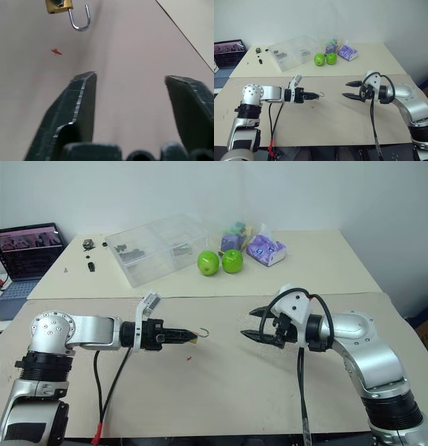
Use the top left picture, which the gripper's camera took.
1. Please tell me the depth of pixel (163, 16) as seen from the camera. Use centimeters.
I'd say 34.4 centimeters.
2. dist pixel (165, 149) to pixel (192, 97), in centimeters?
It's about 2.3 centimeters.
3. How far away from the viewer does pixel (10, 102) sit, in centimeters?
It's about 21.2 centimeters away.
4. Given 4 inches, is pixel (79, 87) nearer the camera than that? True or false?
true
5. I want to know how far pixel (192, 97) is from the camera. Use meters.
Its depth is about 0.071 meters.
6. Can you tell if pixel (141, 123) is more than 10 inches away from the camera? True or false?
false
